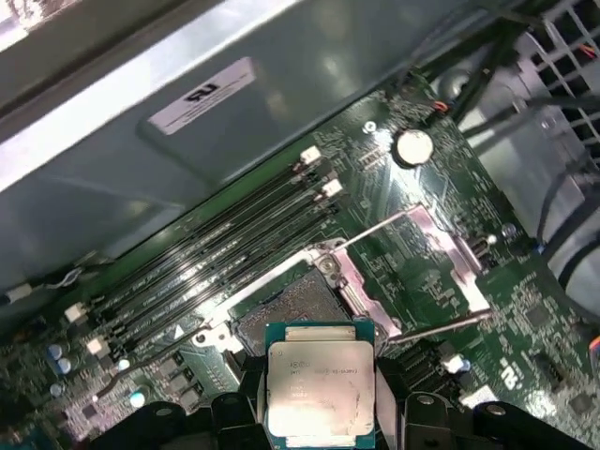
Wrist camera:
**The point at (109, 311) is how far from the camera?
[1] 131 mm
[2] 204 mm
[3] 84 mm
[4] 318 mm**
2

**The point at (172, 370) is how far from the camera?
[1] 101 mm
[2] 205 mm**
2

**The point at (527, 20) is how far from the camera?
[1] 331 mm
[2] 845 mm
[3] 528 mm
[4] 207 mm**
4

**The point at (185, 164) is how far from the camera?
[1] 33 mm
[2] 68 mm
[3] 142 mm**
3

